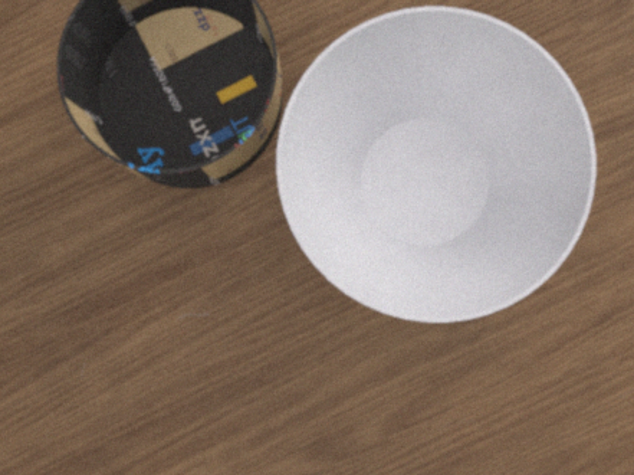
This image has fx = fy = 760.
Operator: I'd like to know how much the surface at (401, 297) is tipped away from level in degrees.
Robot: 56°
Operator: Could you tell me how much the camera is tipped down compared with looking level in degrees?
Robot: 83°
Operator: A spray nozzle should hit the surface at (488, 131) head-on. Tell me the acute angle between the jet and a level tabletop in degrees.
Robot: 42°
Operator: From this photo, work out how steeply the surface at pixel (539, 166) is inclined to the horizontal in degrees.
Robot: 51°
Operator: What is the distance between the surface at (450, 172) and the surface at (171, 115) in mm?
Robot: 130mm
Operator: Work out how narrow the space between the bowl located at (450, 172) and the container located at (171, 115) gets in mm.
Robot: 8mm
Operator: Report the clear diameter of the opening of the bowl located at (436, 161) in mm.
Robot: 124mm
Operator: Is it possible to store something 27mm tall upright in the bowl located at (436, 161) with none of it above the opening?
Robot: Yes
